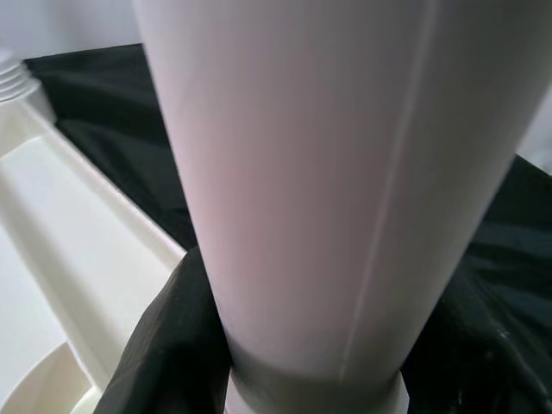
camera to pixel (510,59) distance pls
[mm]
41 mm.
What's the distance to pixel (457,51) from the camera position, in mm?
39 mm or so.
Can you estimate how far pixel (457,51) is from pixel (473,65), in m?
Close to 0.003 m.
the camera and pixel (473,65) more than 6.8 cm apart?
No.
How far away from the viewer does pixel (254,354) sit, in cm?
Maybe 5.9 cm.
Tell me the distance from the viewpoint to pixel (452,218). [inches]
About 2.1 in from the camera.
